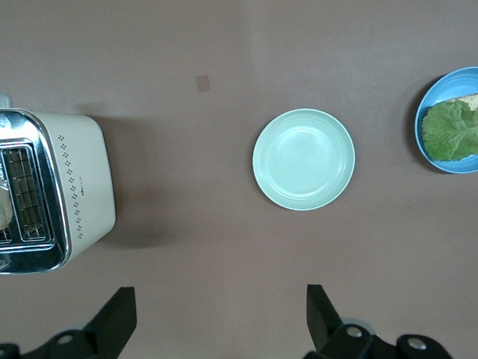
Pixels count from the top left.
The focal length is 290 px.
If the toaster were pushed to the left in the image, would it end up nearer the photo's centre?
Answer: No.
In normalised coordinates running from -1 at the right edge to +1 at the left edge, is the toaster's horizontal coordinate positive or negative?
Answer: Positive.
